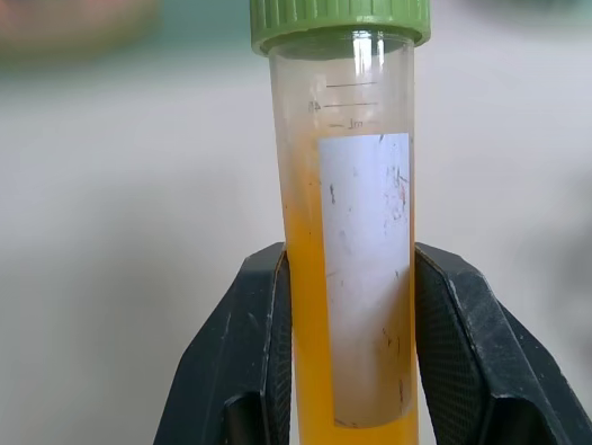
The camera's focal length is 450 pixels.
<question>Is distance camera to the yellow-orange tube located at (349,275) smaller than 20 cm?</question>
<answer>Yes</answer>
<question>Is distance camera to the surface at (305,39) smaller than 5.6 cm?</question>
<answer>No</answer>
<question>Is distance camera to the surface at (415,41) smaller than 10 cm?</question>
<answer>Yes</answer>
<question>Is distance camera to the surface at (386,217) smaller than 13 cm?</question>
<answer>Yes</answer>
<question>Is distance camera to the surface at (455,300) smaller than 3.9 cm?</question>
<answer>No</answer>
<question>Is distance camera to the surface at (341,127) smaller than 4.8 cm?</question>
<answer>No</answer>
